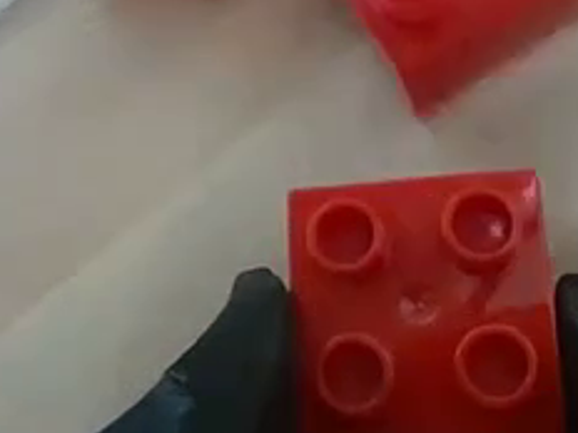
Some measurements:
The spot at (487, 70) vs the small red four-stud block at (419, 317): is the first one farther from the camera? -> Yes
